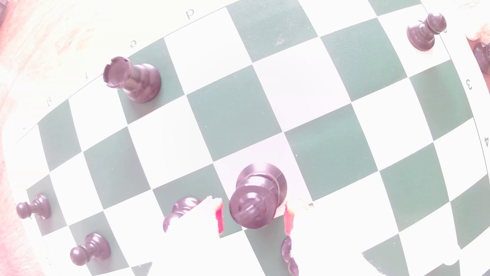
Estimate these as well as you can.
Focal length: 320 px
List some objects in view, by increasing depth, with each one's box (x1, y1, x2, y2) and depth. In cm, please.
black chess pawn: [229, 163, 287, 229]; 11.8 cm
black chess pawn: [407, 13, 447, 51]; 13.8 cm
black chess pawn: [103, 56, 162, 103]; 14.3 cm
green white chessboard: [3, 0, 490, 276]; 14.9 cm
black chess pawn: [70, 232, 111, 266]; 15.2 cm
black chess pawn: [16, 193, 51, 220]; 15.7 cm

